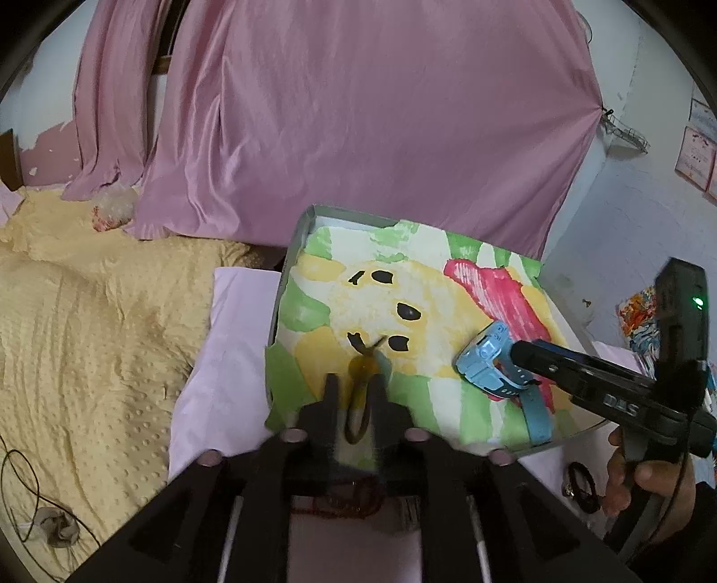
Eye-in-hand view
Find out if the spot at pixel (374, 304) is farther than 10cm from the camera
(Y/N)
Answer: Y
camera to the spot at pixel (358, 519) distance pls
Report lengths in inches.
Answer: The spot at pixel (358, 519) sits about 4.6in away.
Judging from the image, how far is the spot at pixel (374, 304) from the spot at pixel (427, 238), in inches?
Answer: They're about 5.1in apart.
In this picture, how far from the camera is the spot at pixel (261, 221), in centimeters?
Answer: Roughly 66.5cm.
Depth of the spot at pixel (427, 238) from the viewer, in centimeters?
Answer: That's 31.1cm.
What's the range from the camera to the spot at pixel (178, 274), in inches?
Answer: It's 19.7in away.
